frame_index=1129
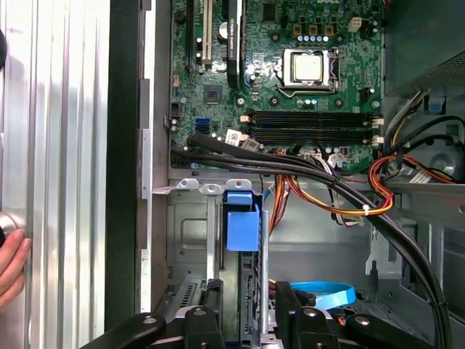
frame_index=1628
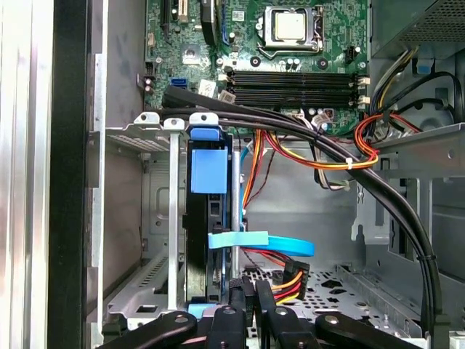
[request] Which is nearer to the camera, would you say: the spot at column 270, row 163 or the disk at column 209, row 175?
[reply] Of the two, the spot at column 270, row 163 and the disk at column 209, row 175, the one nearest the camera is the disk at column 209, row 175.
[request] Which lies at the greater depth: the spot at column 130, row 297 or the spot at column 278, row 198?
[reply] When the spot at column 130, row 297 and the spot at column 278, row 198 are compared by camera distance, the farther is the spot at column 278, row 198.
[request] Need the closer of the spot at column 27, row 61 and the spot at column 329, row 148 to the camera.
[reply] Weighing the spot at column 27, row 61 against the spot at column 329, row 148 for camera distance, the nearer is the spot at column 329, row 148.
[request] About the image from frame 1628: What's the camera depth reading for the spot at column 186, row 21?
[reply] The distance between the lens and the spot at column 186, row 21 is 31.3 centimeters.
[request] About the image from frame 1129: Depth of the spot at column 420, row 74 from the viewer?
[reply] The distance from the camera to the spot at column 420, row 74 is 27.7 centimeters.
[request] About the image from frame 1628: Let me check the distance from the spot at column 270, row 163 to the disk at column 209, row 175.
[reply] Going straight from the spot at column 270, row 163 to the disk at column 209, row 175 covers 17.1 centimeters.
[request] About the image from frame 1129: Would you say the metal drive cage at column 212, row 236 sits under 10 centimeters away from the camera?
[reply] no
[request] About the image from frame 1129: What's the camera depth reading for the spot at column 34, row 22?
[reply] The spot at column 34, row 22 lies at roughly 35.0 centimeters from the camera.
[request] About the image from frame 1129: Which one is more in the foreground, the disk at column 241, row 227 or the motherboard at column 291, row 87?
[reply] Checking the disk at column 241, row 227 against the motherboard at column 291, row 87, the one with less depth is the disk.
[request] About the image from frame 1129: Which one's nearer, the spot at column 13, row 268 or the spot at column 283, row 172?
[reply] Between the spot at column 13, row 268 and the spot at column 283, row 172, the one that comes first in depth is the spot at column 283, row 172.
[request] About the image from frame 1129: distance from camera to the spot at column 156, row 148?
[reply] The spot at column 156, row 148 has a depth from the camera of 27.8 centimeters.
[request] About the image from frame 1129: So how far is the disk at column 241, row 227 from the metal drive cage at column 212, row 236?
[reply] The real-world distance between the disk at column 241, row 227 and the metal drive cage at column 212, row 236 is approximately 2.1 centimeters.
